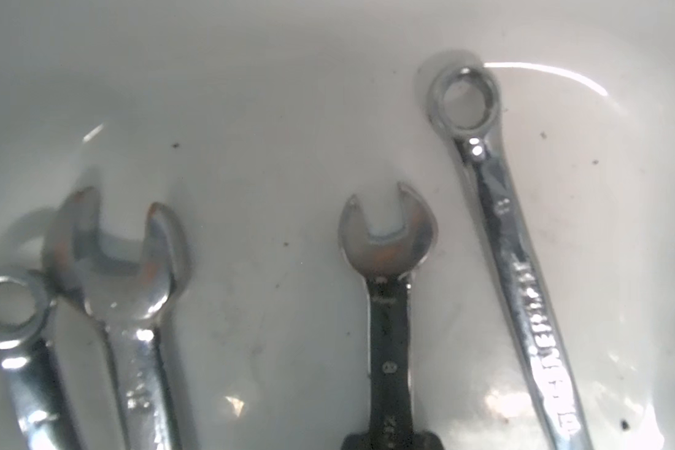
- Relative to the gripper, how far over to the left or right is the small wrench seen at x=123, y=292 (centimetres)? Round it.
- Left: 5 centimetres.
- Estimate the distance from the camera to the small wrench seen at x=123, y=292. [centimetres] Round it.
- About 8 centimetres.
